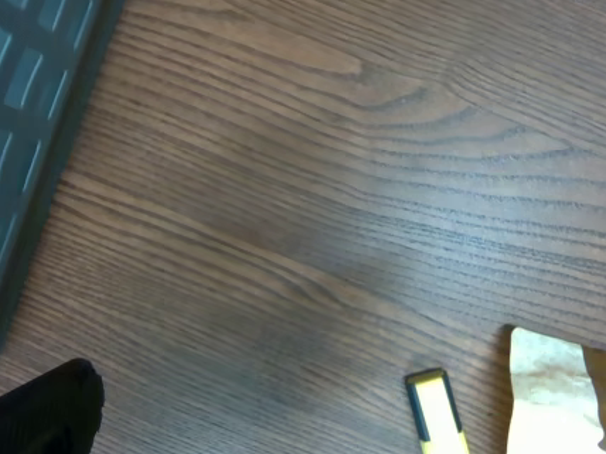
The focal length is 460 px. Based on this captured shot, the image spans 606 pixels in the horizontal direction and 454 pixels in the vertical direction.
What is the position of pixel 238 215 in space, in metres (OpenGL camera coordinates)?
(-0.036, 0.007, -0.272)

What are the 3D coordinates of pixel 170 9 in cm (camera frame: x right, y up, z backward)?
(-7.7, 12.8, -27.7)

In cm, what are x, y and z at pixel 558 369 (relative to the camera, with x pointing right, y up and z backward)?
(14.6, -8.2, -24.8)

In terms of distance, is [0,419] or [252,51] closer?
[0,419]

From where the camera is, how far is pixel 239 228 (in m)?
0.27

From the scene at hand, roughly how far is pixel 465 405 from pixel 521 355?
0.04 meters

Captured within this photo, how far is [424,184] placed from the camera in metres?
0.27

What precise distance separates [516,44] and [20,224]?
292mm

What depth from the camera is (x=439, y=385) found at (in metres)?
0.25

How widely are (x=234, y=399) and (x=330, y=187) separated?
0.14 meters

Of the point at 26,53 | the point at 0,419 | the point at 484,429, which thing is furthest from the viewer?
the point at 484,429

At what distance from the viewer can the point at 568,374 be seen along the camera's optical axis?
9.66 inches

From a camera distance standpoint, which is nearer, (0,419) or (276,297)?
(0,419)

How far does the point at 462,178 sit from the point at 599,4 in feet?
0.45

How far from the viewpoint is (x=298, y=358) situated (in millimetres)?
268

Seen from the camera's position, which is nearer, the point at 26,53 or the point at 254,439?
the point at 26,53

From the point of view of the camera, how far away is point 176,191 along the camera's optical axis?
27.4cm

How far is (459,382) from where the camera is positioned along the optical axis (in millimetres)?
261

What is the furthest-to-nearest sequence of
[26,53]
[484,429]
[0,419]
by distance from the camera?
[484,429]
[26,53]
[0,419]

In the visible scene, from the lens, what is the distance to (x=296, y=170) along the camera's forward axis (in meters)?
0.27

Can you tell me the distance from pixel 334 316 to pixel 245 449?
92mm

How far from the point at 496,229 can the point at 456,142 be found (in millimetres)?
57

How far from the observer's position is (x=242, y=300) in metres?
0.27
